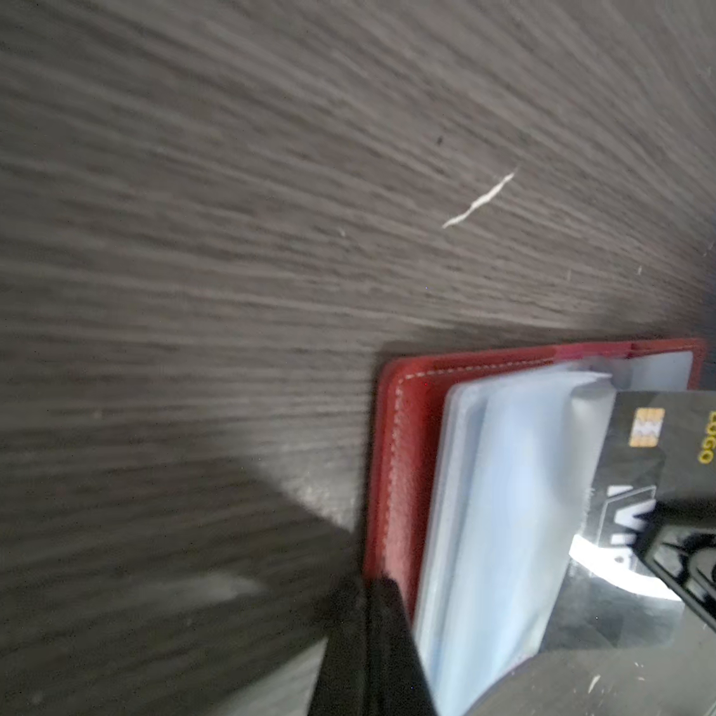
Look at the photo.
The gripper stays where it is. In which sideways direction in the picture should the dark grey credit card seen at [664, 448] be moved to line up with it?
left

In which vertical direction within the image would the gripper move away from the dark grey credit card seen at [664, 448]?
down

